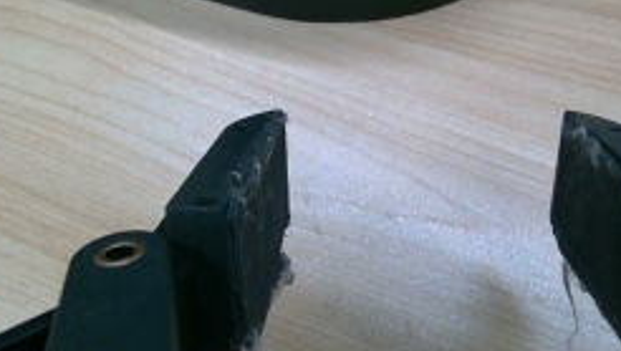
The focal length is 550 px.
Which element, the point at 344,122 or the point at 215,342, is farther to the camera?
the point at 344,122

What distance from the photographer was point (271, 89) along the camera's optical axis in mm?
150

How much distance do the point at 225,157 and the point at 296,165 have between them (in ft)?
0.179

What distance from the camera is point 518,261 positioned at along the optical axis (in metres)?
0.121

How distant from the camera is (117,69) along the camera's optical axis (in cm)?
15.8

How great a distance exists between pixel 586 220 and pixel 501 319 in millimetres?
39

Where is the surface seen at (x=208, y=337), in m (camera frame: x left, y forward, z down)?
(0.013, 0.077, 0.021)

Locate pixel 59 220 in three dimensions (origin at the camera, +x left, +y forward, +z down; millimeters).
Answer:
(58, 136, 10)

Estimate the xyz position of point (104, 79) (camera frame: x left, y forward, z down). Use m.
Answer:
(0.056, 0.156, -0.027)

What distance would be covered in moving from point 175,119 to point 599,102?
0.113 metres

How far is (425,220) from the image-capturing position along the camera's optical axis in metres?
0.128

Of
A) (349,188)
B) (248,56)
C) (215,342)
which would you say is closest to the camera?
(215,342)

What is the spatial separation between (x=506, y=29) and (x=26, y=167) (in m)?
0.134

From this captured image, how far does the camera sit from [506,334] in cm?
11.4

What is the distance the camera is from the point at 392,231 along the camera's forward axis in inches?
5.01

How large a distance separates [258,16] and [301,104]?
0.035 m

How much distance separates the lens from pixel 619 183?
0.074 metres

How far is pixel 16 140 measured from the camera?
14.8 centimetres

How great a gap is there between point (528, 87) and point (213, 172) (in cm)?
10.0

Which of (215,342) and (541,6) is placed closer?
(215,342)

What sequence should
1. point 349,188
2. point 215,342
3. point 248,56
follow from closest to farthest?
point 215,342 < point 349,188 < point 248,56

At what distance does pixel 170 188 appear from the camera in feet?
0.451
